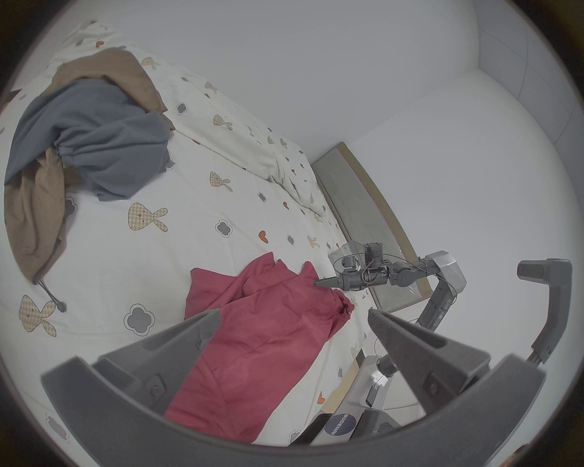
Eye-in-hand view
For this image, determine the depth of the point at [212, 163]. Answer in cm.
I'd estimate 45.7 cm.
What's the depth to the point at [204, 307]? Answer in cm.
The camera is 23.2 cm from the point at [204, 307].
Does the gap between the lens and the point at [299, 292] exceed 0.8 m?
No.
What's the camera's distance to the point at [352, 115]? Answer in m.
Looks like 1.091 m.
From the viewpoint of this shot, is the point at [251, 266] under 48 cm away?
Yes.
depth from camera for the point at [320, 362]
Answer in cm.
Roughly 37.6 cm.
